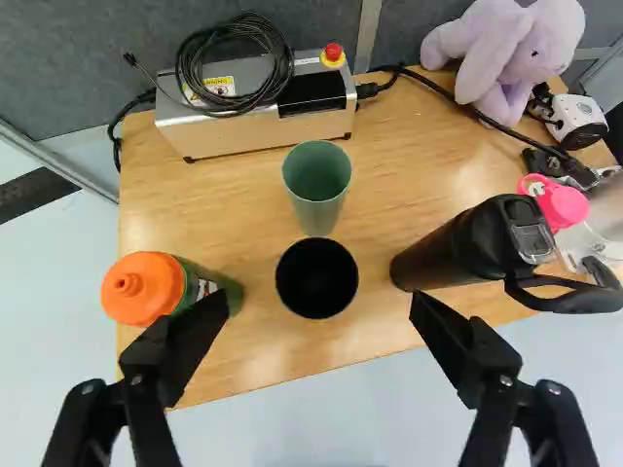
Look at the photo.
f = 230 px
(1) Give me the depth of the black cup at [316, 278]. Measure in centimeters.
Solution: 37.6 cm from the camera.
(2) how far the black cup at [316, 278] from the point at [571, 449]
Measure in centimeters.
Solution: About 31.5 cm, straight-line.
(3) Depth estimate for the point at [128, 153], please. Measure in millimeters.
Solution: Roughly 494 mm.
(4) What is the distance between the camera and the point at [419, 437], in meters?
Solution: Approximately 0.915 m.
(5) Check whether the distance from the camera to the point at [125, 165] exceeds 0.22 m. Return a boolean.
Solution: True
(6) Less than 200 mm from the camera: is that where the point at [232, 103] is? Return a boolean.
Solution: False
